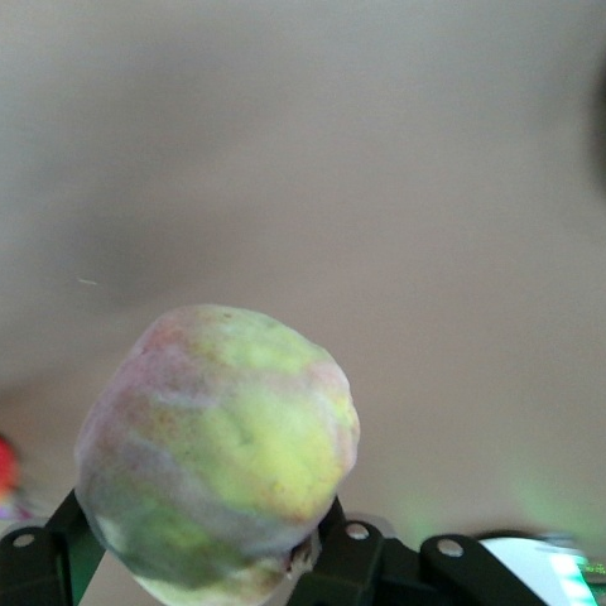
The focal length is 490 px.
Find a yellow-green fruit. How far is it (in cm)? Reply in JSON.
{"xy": [217, 442], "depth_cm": 11.6}
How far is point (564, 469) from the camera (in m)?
0.537
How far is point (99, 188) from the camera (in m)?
0.354
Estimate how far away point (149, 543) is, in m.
0.114
